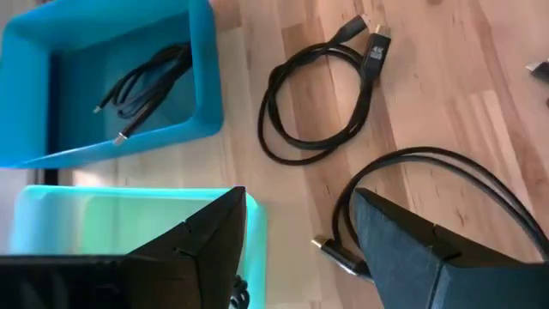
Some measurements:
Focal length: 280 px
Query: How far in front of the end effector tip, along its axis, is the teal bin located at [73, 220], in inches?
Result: about 7.5 inches
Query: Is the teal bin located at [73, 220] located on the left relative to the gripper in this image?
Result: yes
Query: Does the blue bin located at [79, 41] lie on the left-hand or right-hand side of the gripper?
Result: left
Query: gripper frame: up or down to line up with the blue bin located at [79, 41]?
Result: up
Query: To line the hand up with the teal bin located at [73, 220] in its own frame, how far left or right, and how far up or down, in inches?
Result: 10.1 inches to the left / 5.1 inches down
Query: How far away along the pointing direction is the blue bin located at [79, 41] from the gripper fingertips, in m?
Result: about 0.303 meters
